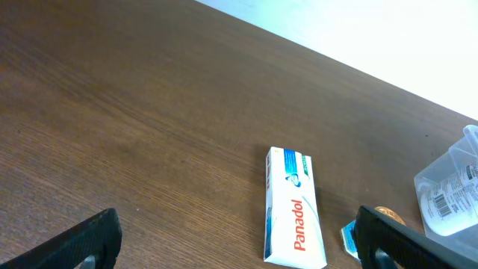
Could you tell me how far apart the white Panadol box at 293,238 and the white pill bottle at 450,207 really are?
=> About 7.9 in.
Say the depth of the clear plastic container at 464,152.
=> About 11.0 in.
